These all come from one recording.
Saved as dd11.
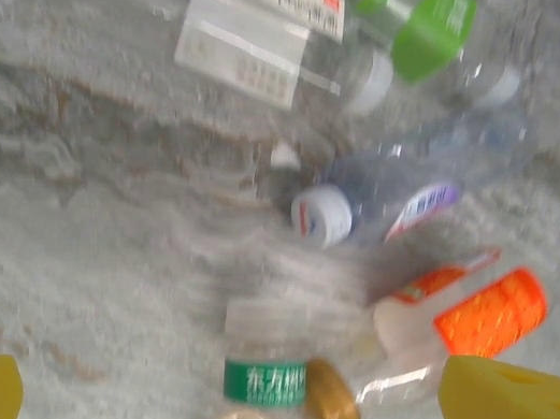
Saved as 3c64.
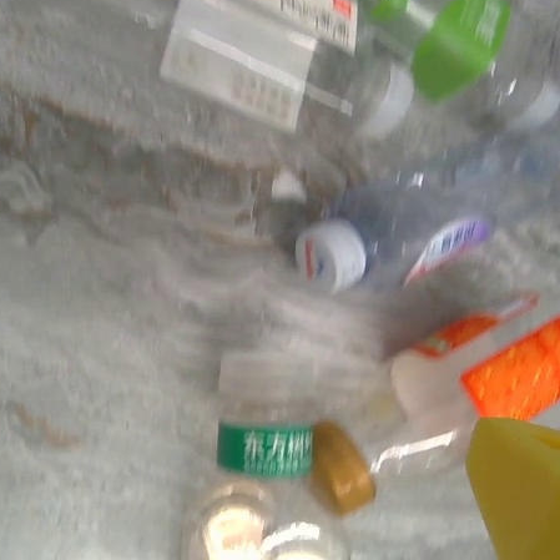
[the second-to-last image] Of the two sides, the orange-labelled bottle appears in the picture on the right.
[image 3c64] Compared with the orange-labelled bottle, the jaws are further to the left in the image.
